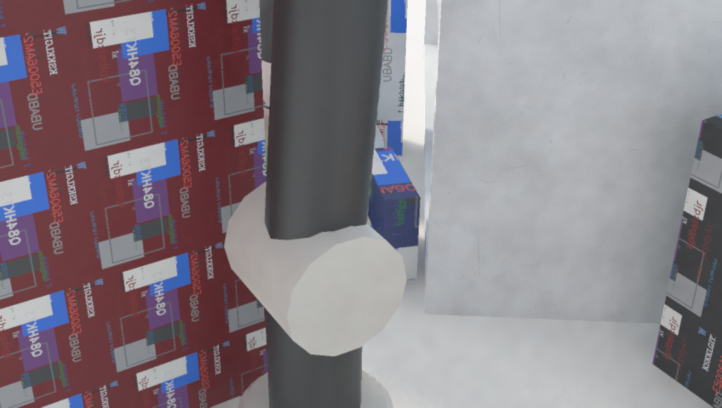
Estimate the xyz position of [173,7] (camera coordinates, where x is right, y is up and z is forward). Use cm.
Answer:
(-9.0, 9.5, 46.6)

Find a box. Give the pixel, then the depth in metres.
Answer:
[395, 207], 0.681 metres

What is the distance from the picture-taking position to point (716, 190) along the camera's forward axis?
0.551 meters

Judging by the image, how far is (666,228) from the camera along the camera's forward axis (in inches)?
24.97

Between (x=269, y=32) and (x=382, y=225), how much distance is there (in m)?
0.157

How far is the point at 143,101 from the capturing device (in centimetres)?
47.9

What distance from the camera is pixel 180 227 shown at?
0.523 meters

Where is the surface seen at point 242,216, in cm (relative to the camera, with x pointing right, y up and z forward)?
(-6.1, -0.6, 49.7)

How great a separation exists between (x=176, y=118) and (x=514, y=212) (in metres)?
0.245

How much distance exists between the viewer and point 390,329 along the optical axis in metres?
0.663

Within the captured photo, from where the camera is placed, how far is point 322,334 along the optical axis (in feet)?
1.550

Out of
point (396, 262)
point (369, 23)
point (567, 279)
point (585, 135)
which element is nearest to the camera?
point (369, 23)

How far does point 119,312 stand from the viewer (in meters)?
0.525

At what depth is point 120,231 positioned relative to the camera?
50.4 cm

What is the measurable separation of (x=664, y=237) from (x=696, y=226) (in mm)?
68

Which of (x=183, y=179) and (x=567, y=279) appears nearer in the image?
(x=183, y=179)

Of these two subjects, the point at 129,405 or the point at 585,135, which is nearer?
the point at 129,405

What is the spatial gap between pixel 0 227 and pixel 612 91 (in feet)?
1.172
